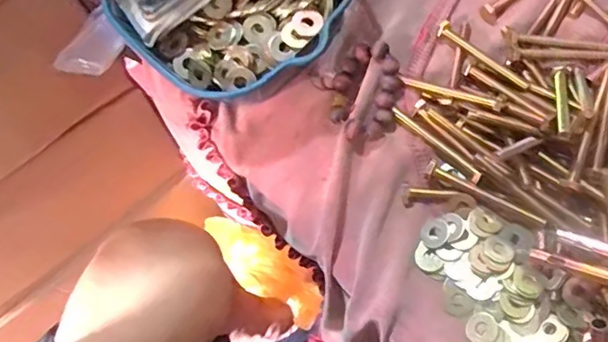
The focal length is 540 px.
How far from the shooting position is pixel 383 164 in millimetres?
469

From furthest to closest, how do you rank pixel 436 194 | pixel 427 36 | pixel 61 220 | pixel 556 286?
pixel 61 220 > pixel 427 36 > pixel 436 194 > pixel 556 286

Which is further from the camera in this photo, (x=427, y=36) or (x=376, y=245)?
(x=427, y=36)

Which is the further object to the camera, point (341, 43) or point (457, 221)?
point (341, 43)

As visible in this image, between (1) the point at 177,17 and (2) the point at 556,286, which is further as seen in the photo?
(1) the point at 177,17

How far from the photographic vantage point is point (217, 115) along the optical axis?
0.516 metres

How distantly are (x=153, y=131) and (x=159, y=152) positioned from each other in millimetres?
39

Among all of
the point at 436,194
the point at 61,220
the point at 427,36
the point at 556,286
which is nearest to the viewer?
the point at 556,286

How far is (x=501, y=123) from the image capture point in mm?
422

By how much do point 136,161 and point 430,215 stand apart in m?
0.441

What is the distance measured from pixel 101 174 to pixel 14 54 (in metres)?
0.213

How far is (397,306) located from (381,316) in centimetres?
1.5

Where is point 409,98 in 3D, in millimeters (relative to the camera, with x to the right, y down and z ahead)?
(98, -65, 480)

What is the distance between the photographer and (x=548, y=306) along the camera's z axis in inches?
15.63

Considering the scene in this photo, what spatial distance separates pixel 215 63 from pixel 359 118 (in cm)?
12.7

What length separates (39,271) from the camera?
71.5 centimetres

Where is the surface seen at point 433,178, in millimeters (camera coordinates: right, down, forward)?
(112, 6, 447)

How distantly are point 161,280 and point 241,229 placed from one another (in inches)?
15.70

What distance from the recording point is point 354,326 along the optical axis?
436 millimetres

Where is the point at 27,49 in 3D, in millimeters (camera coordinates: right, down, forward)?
(-237, -108, 532)

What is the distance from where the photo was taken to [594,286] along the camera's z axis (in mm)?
392

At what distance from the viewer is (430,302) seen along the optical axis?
42.6cm

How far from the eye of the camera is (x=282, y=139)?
0.492m
